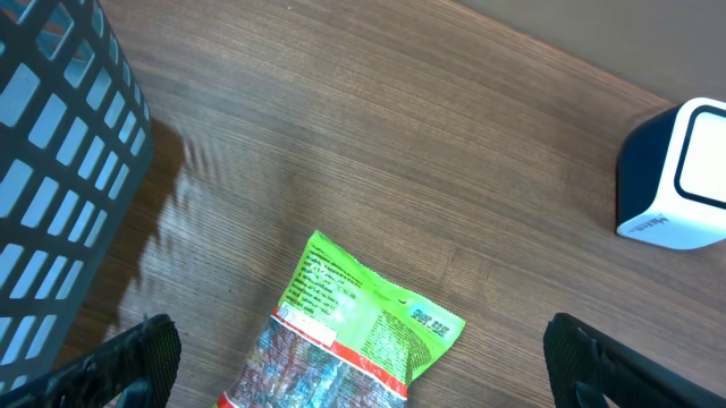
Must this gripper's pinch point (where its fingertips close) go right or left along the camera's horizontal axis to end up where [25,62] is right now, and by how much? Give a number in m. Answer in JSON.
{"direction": "left", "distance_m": 0.146}

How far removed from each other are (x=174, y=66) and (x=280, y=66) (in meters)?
0.103

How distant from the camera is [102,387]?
0.225 feet

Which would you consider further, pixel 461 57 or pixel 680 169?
pixel 461 57

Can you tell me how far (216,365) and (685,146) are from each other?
0.438m

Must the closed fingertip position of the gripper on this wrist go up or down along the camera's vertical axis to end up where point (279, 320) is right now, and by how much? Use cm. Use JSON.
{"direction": "down", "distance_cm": 5.3}

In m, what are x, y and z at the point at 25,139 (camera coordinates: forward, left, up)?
(0.169, 0.156, 0.030)

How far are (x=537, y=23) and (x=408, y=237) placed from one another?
30.7 centimetres

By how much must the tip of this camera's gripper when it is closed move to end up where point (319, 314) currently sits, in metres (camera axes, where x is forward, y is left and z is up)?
(0.180, 0.032, -0.048)

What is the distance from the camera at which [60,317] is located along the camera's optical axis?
0.810 feet

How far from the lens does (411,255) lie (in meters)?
0.335

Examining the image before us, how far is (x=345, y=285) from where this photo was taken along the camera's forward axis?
0.282 metres

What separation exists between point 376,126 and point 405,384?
23.5cm

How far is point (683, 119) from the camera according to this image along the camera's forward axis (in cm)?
32.2

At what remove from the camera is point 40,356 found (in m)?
0.236

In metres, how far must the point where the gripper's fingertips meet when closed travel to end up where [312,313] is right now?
0.190

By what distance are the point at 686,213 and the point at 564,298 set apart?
128mm

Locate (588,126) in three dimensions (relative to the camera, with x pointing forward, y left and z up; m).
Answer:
(0.411, -0.253, 0.089)

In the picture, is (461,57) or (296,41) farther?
(461,57)

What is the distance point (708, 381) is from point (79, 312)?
1.801 ft

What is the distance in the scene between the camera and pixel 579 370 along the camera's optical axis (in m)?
0.081

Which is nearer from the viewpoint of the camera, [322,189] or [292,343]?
[292,343]

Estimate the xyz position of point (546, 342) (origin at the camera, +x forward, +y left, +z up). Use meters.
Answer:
(0.096, -0.048, -0.036)

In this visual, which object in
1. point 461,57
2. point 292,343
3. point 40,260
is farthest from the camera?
point 461,57

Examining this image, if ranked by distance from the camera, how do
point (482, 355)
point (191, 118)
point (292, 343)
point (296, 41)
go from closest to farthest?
1. point (292, 343)
2. point (482, 355)
3. point (191, 118)
4. point (296, 41)

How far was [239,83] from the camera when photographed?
0.364 metres

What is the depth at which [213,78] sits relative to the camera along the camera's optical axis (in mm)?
361
